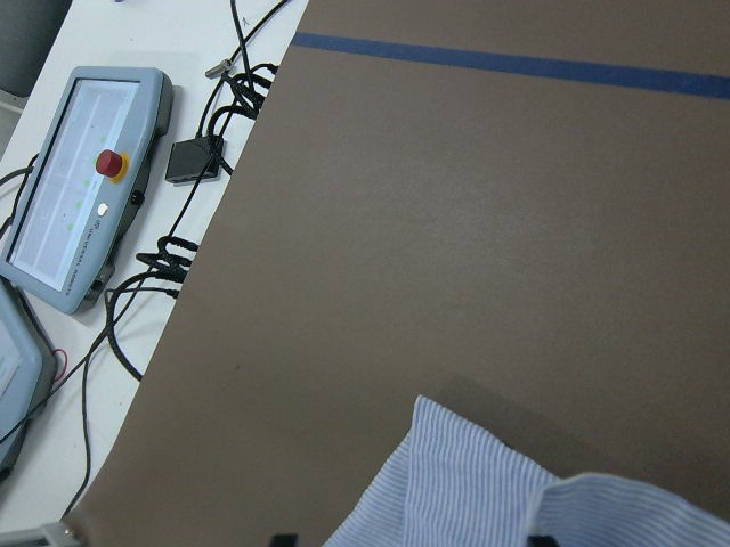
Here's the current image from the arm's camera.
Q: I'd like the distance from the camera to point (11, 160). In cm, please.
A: 83.5 centimetres
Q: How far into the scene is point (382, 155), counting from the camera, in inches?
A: 12.0 inches
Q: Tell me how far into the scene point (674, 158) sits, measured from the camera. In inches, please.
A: 8.7 inches
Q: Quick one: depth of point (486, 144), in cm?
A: 27.0 centimetres
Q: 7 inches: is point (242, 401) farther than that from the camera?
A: yes
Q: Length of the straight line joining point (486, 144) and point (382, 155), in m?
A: 0.062 metres
